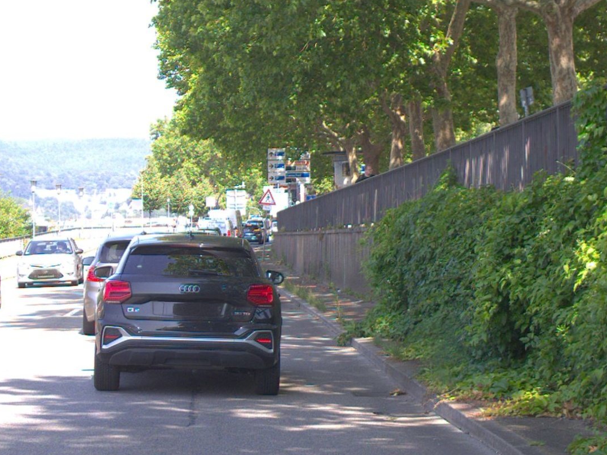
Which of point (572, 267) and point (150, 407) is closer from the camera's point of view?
point (572, 267)

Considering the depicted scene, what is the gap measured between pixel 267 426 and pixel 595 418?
2.77 meters

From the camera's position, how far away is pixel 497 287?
16523 mm

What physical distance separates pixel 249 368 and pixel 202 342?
51 centimetres

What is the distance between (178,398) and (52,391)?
1307 mm

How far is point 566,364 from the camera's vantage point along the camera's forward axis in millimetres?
15408

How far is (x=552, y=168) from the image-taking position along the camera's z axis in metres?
20.0

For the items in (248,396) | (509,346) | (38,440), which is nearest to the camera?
(38,440)

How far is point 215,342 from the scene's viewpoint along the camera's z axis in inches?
695

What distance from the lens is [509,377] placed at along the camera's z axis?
54.9 feet

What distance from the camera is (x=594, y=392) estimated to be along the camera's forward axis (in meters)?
14.1

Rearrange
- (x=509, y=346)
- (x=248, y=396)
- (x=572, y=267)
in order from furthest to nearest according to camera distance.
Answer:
(x=248, y=396) → (x=509, y=346) → (x=572, y=267)

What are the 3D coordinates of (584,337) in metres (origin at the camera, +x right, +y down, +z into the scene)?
(2.07, 0.81, 14.39)

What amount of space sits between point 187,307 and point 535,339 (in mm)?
3185

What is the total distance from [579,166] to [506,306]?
243cm

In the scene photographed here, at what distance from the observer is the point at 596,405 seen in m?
14.1

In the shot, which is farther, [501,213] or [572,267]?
[501,213]

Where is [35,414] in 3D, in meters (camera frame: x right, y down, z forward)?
(-2.23, 1.55, 16.00)

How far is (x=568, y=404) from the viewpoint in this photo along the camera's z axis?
1457 centimetres

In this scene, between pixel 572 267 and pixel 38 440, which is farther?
pixel 572 267

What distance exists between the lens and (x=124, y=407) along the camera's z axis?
55.3ft

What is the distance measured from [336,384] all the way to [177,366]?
3.00 m

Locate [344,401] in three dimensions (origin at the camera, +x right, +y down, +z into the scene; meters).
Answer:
(0.39, 1.63, 18.27)
